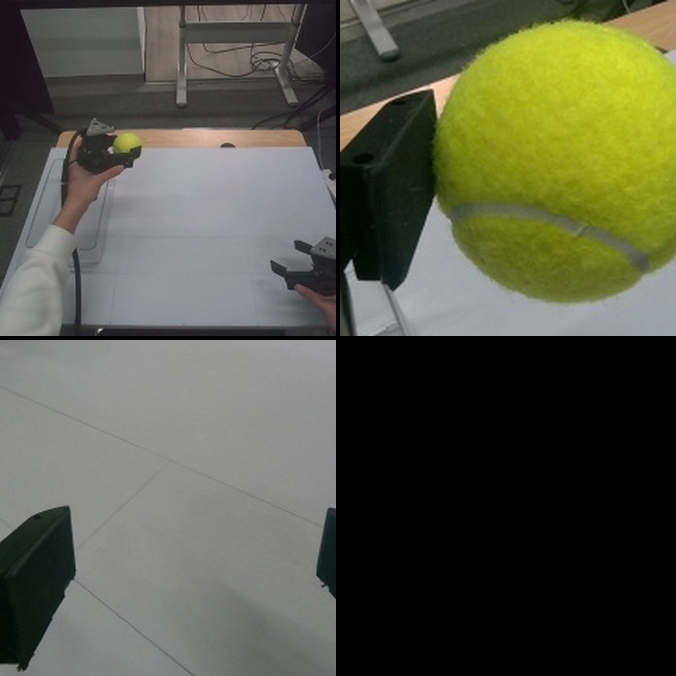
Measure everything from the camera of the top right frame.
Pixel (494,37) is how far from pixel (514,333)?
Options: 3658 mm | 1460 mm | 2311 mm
1460 mm
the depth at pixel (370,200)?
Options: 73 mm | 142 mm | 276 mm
73 mm
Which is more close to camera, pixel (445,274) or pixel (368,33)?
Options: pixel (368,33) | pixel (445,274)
pixel (445,274)
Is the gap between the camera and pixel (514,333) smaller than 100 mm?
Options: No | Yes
No
